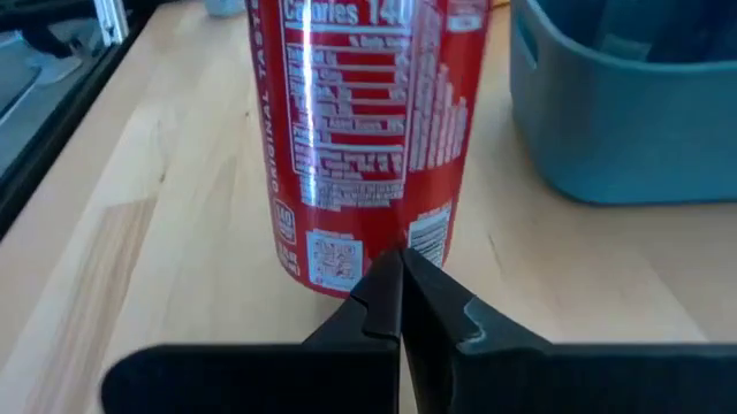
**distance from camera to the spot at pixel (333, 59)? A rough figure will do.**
0.08 meters

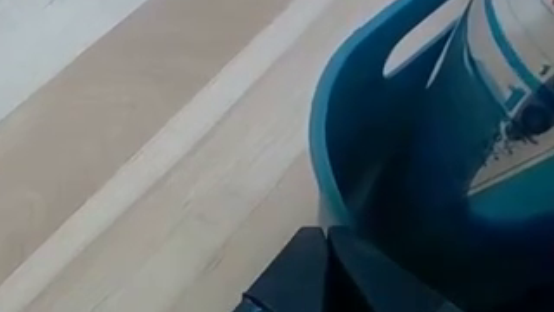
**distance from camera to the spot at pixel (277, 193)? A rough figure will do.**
0.20 meters

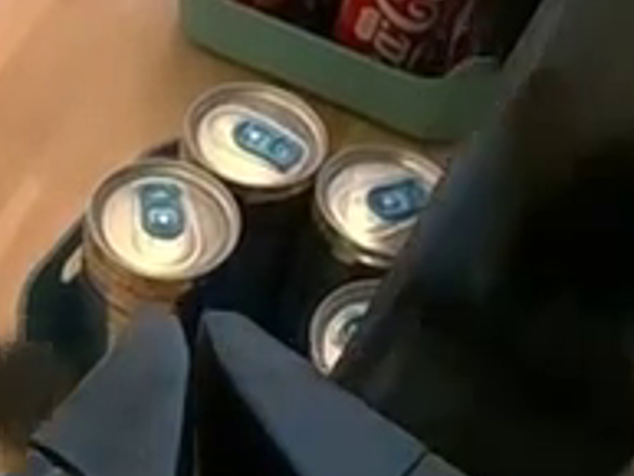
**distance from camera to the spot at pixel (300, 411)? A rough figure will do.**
0.08 meters

